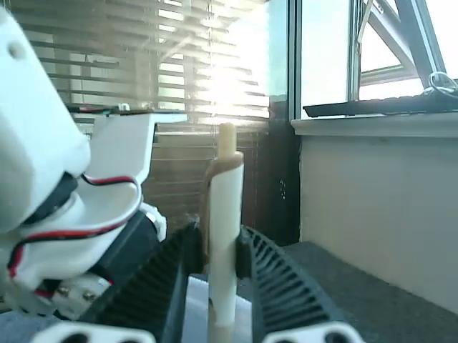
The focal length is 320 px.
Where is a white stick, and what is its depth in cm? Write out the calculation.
Location: (226, 185)
Edge pixels: (209, 233), (238, 234)
Span in pixels = √((238 − 209)² + (234 − 233)²) = 29 px
Real span ≈ 1.0 cm
Distance = focal length × real span ÷ span in pixels = 320 × 1.0 ÷ 29 = 11.0 cm
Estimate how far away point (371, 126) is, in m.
0.471
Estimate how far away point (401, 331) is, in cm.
41.0
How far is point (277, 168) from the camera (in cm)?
67.1
